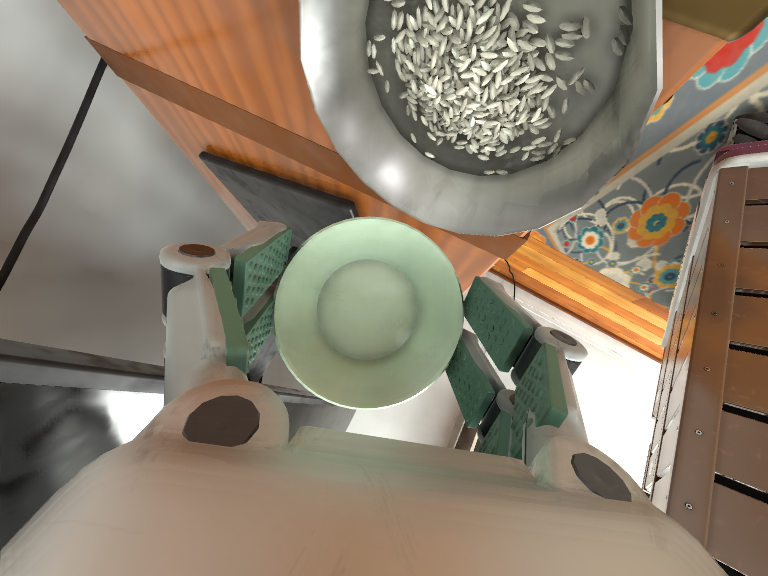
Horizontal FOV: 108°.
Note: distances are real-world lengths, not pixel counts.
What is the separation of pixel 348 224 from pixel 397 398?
85 mm

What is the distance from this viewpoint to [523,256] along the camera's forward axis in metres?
1.142

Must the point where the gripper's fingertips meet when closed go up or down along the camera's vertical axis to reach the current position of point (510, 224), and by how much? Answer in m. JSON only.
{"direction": "up", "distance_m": 0.045}

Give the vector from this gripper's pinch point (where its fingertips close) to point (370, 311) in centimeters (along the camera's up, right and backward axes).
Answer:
(-0.3, -0.3, -2.3)

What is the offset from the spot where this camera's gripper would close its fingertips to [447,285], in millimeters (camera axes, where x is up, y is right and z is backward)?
(11, 36, -10)

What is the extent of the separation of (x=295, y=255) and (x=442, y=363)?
3.37 inches

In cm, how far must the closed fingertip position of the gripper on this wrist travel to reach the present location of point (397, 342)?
3.4

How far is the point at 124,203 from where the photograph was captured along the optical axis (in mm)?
538

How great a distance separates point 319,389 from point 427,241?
85 mm

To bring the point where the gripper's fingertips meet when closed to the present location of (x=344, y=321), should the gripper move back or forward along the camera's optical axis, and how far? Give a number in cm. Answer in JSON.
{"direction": "forward", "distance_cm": 2.1}

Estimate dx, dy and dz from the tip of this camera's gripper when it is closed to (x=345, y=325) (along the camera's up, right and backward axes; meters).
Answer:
(-0.010, -0.016, -0.021)

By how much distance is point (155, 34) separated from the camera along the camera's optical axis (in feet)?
0.702

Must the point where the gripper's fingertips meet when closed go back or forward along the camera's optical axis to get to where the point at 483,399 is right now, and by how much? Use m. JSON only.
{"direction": "back", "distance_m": 0.022}

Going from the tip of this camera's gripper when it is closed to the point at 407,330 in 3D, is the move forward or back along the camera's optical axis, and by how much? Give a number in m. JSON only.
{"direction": "forward", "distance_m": 0.026}

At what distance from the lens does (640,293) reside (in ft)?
3.272

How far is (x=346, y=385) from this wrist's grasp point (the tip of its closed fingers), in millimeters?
40

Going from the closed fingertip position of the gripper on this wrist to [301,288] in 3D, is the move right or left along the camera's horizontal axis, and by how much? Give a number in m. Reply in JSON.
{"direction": "left", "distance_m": 0.035}

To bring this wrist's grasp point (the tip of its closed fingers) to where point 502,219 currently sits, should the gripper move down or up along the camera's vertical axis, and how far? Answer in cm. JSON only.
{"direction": "up", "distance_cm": 4.9}

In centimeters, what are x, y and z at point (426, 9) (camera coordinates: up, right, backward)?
(11.7, 1.8, -11.6)

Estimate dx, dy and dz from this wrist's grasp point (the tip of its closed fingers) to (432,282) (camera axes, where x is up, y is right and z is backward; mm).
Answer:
(13, 30, -16)
